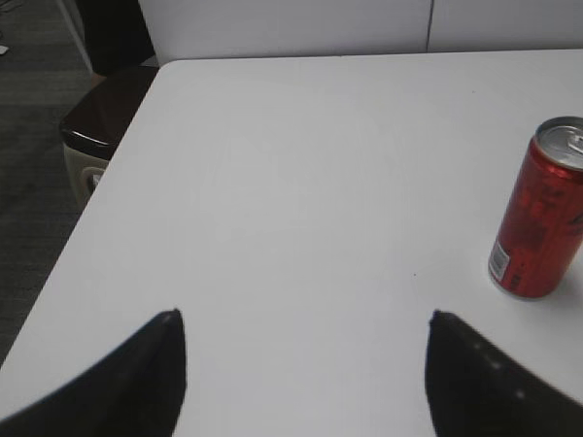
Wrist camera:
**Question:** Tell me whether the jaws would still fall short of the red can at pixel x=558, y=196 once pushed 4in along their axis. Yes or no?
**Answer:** yes

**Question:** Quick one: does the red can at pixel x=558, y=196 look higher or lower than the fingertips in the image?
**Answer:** higher

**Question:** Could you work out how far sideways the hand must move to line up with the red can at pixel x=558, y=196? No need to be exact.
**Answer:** right 7in

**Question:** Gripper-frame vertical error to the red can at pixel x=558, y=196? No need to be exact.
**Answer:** down 1in

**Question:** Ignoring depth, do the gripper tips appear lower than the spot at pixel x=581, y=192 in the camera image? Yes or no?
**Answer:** yes

